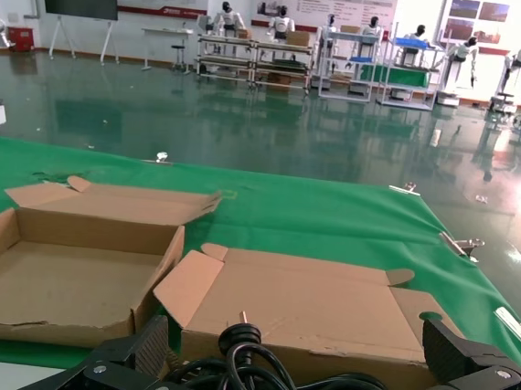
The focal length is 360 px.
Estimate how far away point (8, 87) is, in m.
4.639
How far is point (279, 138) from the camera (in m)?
4.107
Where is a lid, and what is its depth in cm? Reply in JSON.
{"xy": [122, 203], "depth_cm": 63.1}
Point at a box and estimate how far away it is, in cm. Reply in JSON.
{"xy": [74, 261], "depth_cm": 48.2}
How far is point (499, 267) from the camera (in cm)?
222.1
